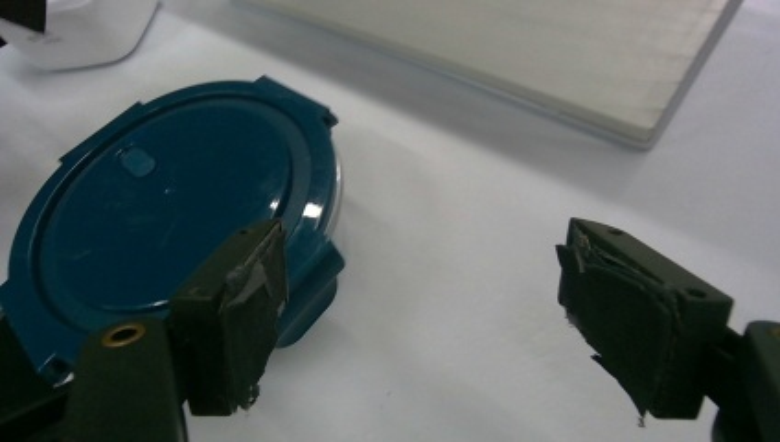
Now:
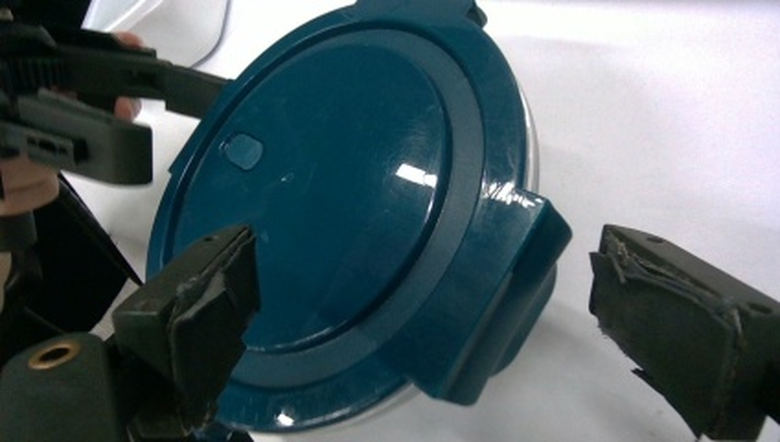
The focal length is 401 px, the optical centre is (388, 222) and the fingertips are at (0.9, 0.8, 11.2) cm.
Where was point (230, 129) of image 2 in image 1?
[129, 142]
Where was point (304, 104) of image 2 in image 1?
[197, 141]
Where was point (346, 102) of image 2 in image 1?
[230, 150]
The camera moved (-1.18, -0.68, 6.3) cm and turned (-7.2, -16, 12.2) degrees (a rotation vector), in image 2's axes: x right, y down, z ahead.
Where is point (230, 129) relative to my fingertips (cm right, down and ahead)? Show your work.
Same point in image 1: (129, 142)
Lens distortion: small, but the point shifts too little to triangulate reliably
Depth by eye ≈ 16.3 cm
Right of the camera = (x - centre x) * depth / focal length = (230 - 388) * 16.3 / 401 = -6.4 cm
Down from the camera = (y - centre y) * depth / focal length = (129 - 222) * 16.3 / 401 = -3.8 cm
Offset = (right, down, depth) - fingertips = (-6.4, -3.8, 16.3) - (0.9, 0.8, 11.2) = (-7.3, -4.6, 5.1) cm
Is that point where the fingertips would close? no
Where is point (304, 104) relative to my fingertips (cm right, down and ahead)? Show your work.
Same point in image 1: (197, 141)
Lens distortion: small
Without the rotation = (197, 141) rotated by (7.2, 16, -12.2) degrees = (301, 126)
Disparity in y = 126 - 104 = 22 px
Pixels from centre = 126 - 222 = -96 px
Depth = (focal length * move down - pixels from centre * move ahead) / disparity = (401 * (-0.68) - (-96) * 6.3) / 22 = (-272.68 - (-604.8)) / 22 = 332.12 / 22 = 15.1 cm
Right of the camera = (x - centre x) * depth / focal length = (304 - 388) * 15.1 / 401 = -3.2 cm
Down from the camera = (y - centre y) * depth / focal length = (104 - 222) * 15.1 / 401 = -4.4 cm
Offset = (right, down, depth) - fingertips = (-3.2, -4.4, 15.1) - (0.9, 0.8, 11.2) = (-4.1, -5.2, 3.9) cm
Is that point where the fingertips would close? no
